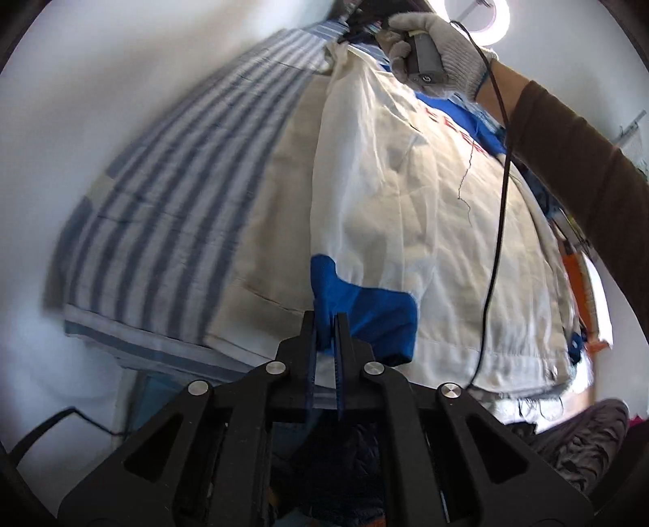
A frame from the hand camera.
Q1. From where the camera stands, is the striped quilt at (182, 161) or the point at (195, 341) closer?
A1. The point at (195, 341)

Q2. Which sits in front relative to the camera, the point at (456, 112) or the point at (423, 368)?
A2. The point at (423, 368)

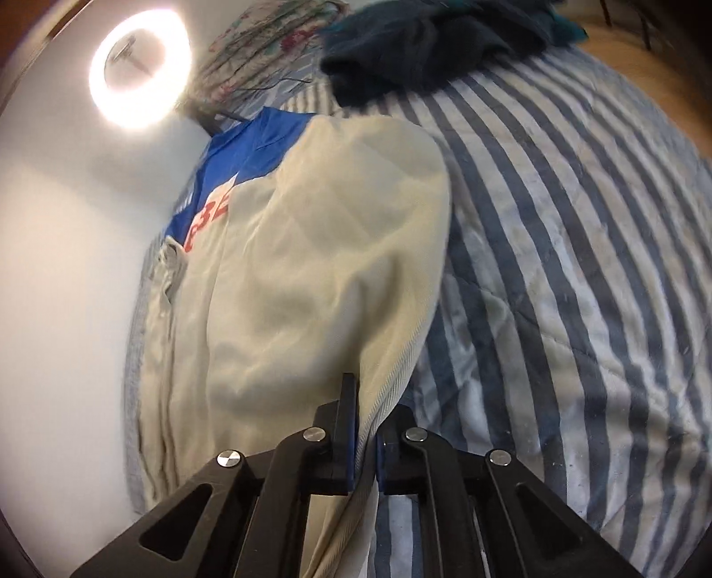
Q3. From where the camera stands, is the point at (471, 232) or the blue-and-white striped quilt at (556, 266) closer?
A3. The blue-and-white striped quilt at (556, 266)

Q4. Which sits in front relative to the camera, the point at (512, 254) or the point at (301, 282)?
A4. The point at (512, 254)

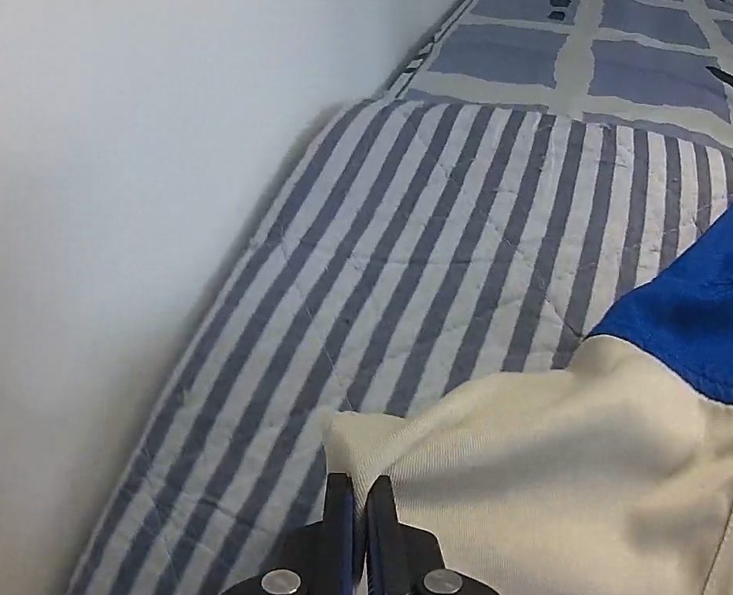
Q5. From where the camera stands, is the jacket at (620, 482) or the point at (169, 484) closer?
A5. The jacket at (620, 482)

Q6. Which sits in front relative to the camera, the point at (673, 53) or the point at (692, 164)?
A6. The point at (692, 164)

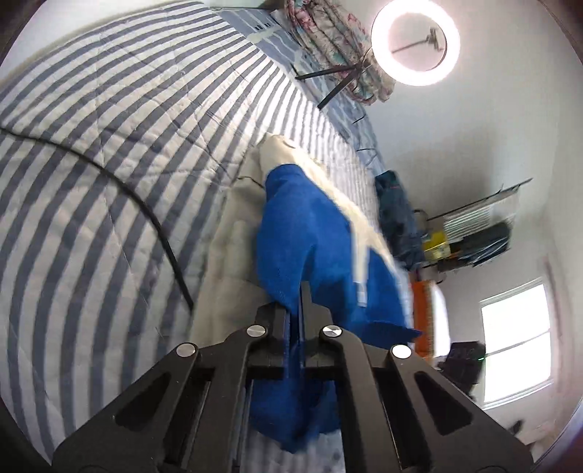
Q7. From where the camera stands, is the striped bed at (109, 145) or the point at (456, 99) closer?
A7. The striped bed at (109, 145)

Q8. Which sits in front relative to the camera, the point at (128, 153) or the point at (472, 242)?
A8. The point at (128, 153)

